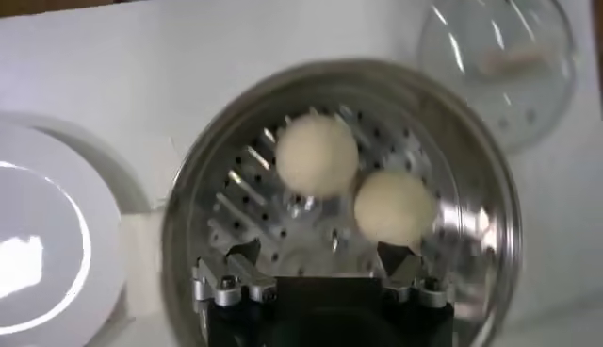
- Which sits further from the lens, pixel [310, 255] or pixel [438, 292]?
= pixel [310, 255]
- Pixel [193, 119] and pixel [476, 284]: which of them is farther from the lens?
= pixel [193, 119]
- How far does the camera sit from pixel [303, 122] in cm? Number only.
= 27.5
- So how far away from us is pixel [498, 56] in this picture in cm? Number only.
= 49.9
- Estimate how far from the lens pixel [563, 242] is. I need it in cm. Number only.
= 54.7
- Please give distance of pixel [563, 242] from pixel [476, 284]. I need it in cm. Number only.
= 39.5
